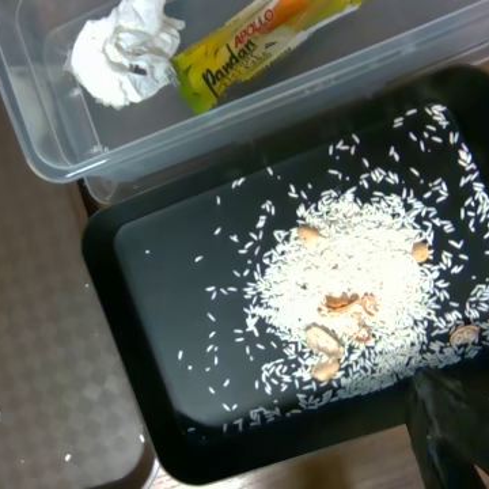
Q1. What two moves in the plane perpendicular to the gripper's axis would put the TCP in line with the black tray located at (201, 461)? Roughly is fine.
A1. You'd move 1 cm right and 18 cm down.

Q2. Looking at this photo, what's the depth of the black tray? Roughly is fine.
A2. Close to 29 cm.

